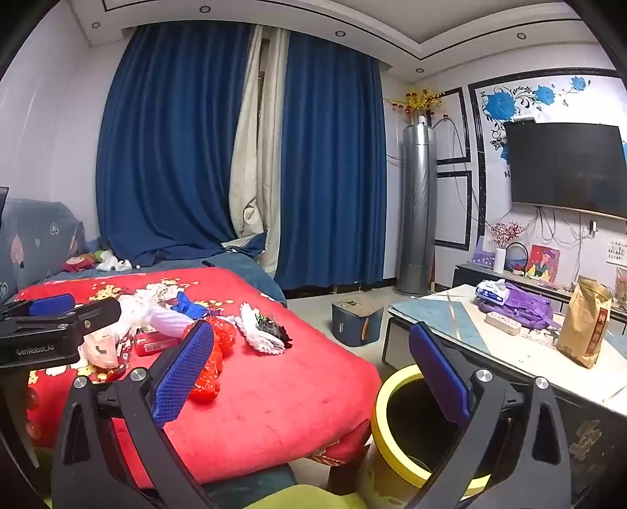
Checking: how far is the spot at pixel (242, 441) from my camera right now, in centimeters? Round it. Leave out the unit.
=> 18
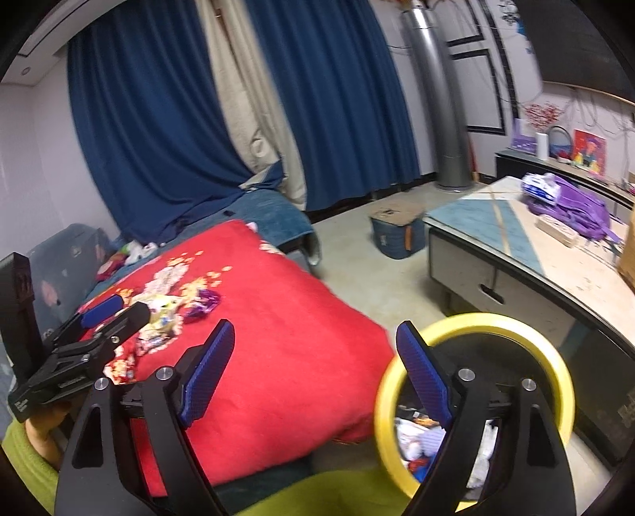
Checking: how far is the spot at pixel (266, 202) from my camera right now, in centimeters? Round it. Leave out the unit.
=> 125
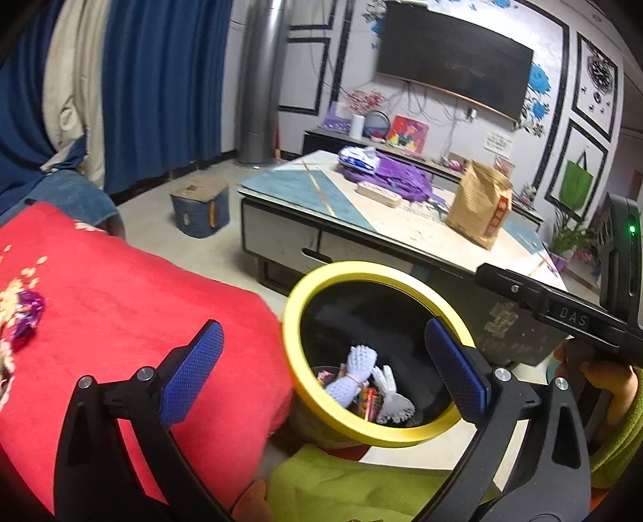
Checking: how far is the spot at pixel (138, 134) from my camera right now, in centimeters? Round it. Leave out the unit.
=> 122
